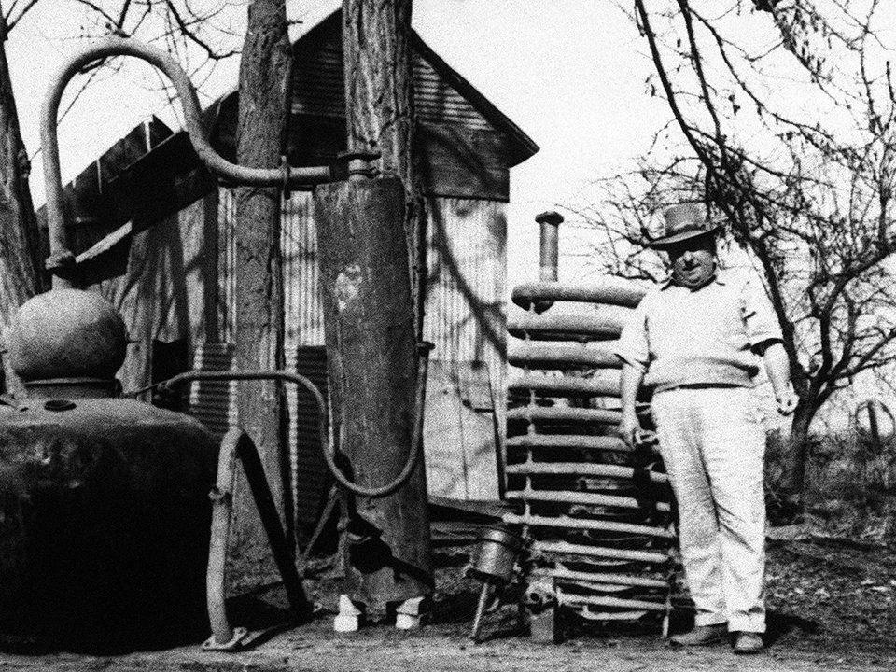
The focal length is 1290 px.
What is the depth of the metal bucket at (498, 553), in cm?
622.7
